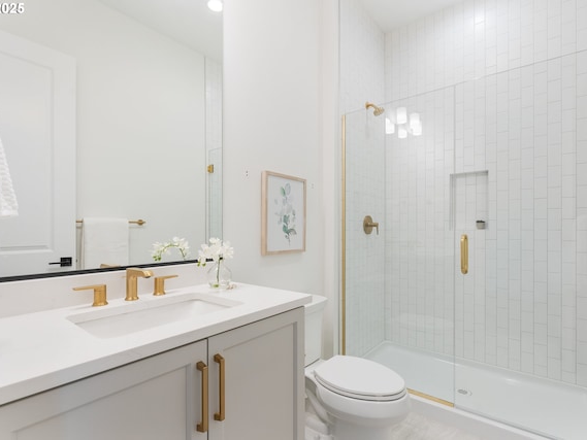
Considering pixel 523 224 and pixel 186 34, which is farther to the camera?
pixel 523 224

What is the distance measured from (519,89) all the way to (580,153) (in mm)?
580

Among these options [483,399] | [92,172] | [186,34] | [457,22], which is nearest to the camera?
[92,172]

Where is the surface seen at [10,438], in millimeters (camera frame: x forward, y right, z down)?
(561, -477, 370)

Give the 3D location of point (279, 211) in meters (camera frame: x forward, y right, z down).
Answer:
(1.84, -0.08, -0.05)

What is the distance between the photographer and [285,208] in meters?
1.88

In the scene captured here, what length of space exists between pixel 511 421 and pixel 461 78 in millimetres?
2394

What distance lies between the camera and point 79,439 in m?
0.64

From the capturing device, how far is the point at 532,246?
210cm

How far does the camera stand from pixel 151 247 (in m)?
1.30

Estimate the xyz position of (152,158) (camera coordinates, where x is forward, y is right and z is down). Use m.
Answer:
(1.32, -0.57, -0.25)

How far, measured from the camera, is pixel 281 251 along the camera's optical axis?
1858 millimetres

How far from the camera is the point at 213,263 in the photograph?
4.93ft

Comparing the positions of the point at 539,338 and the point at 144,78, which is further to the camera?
the point at 539,338

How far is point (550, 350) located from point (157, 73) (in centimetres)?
279

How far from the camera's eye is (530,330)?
2.13 m

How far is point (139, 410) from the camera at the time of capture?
28.5 inches

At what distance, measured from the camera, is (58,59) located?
106 cm

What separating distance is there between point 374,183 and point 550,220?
118 cm

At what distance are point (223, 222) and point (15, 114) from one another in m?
0.82

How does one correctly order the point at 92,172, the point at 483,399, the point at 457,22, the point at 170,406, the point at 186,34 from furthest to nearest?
the point at 457,22 → the point at 483,399 → the point at 186,34 → the point at 92,172 → the point at 170,406

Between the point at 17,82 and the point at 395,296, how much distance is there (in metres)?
2.45

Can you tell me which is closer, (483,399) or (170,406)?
(170,406)
